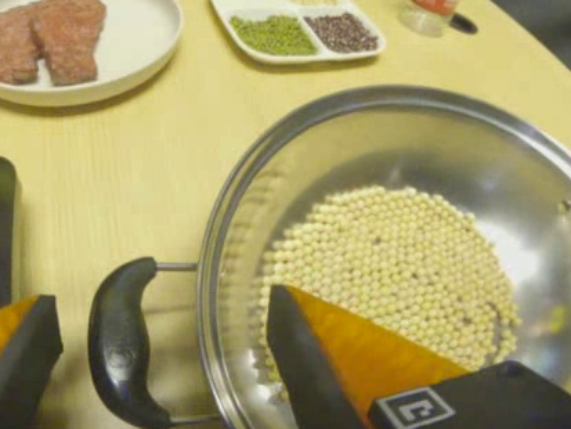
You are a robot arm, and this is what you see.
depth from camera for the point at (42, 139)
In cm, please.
Close to 27.4 cm.
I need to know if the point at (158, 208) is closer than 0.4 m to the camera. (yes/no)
yes
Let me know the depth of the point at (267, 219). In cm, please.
Its depth is about 24.3 cm.
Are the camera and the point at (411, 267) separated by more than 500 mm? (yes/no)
no
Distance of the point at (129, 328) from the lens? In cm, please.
About 15.1 cm.
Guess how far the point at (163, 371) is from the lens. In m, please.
I'd say 0.219 m.
